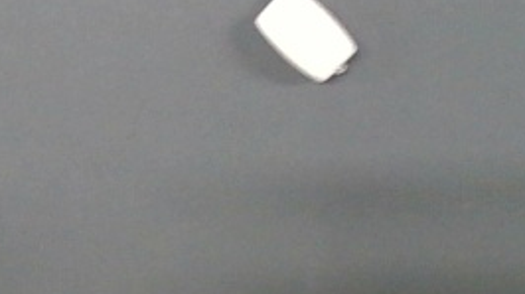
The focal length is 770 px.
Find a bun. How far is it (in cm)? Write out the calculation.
Position in the image: (306, 32)
Opposite edges: (270, 0), (342, 72)
Span in the image = sqrt((342 - 270)^2 + (72 - 0)^2) = 102 px
Real span ≈ 6.7 cm
Depth = focal length * real span / span in the image = 770 * 6.7 / 102 = 50.6 cm
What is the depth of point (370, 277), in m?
0.565
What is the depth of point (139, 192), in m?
0.556
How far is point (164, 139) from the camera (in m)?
0.545
